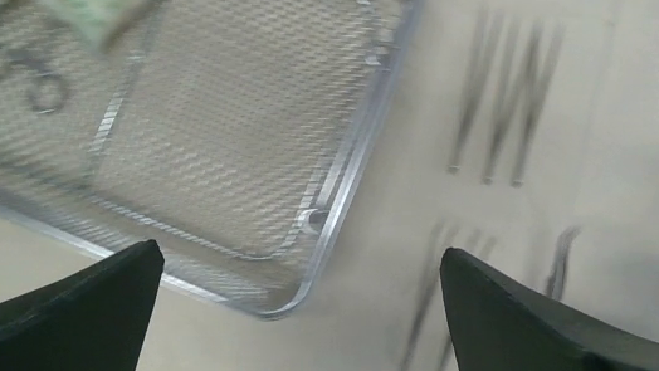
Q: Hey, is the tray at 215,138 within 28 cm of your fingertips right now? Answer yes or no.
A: Yes.
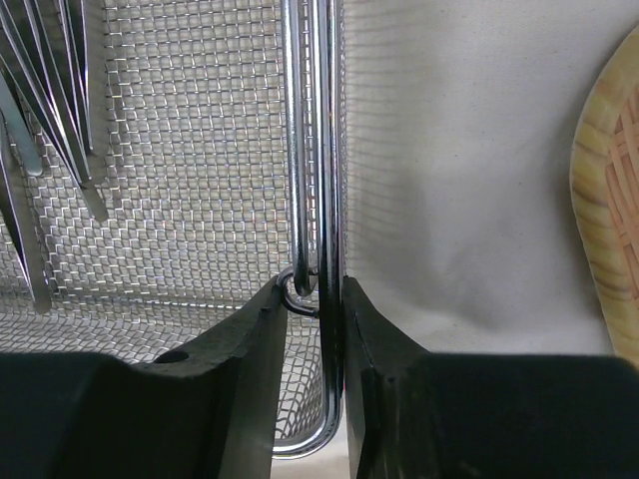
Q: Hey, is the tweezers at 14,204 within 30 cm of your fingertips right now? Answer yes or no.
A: Yes.
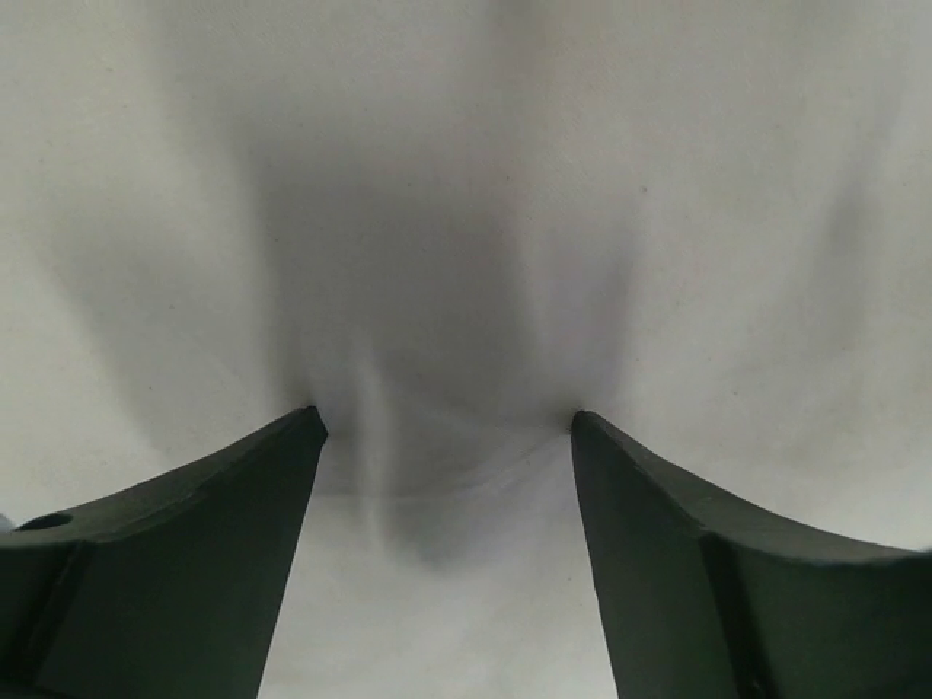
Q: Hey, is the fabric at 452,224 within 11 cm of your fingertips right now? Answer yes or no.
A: Yes.
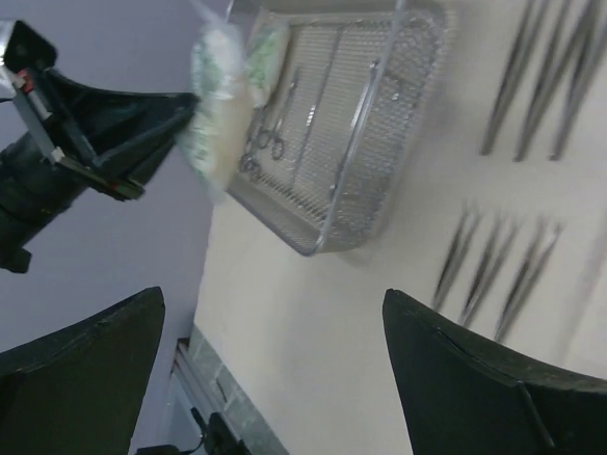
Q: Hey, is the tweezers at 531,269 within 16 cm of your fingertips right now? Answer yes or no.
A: No.
